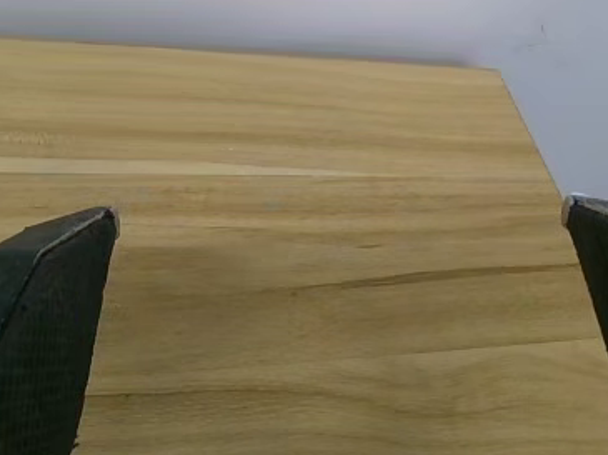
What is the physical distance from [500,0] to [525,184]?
0.238ft

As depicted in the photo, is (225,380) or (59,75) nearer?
(225,380)

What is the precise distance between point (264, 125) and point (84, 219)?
115 millimetres

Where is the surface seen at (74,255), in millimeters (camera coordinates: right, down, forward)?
(-29, 4, 84)

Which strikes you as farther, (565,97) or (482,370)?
(565,97)

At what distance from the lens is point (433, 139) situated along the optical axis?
22.5 centimetres

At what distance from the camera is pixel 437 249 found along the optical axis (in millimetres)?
195

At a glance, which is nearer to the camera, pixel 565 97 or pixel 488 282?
pixel 488 282

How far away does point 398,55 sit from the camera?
10.09 inches

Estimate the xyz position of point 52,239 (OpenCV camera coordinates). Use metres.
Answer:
(-0.031, 0.001, 0.080)

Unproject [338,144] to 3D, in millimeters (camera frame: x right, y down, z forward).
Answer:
(11, -27, 210)

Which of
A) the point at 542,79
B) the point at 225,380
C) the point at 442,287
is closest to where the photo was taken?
the point at 225,380

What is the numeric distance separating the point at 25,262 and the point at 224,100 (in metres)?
0.141

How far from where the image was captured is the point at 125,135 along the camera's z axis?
18.8cm

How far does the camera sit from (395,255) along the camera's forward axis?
0.190 meters

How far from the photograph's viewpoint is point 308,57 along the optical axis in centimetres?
23.1

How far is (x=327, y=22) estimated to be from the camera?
23.4 centimetres

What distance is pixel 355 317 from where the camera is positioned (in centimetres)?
17.3

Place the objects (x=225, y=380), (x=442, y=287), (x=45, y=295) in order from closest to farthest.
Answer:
(x=45, y=295) → (x=225, y=380) → (x=442, y=287)

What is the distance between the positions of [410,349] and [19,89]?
13.2 centimetres

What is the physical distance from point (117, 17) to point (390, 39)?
0.103 m

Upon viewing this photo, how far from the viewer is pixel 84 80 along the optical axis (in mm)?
195
